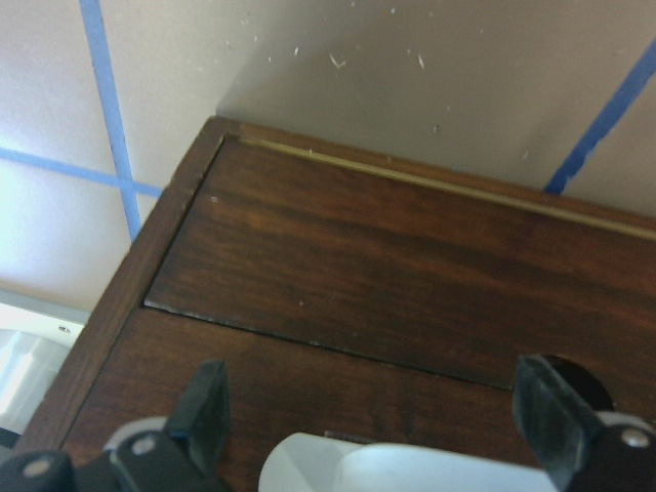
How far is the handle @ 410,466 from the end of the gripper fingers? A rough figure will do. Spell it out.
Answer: Forty-six millimetres
